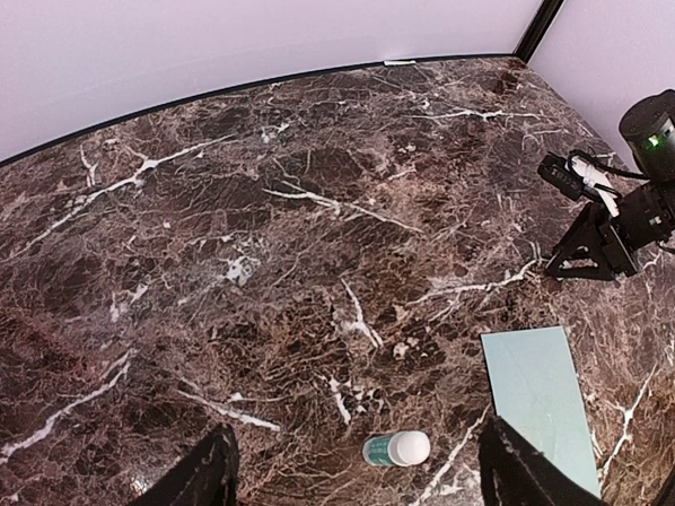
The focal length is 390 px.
**Along the tool's pointing axis, how far past the tip is the teal-and-white glue stick? Report lengths in cm.**
7.4 centimetres

**Is the teal-and-white glue stick higher or lower than the gripper's aim point in the wrist camera, and by what distance? Report lengths in cm.**
down: 11.1 centimetres

**What's the sideways correction so the jaws line up with the teal-and-white glue stick? Report lengths in cm.**
right: 2.8 centimetres

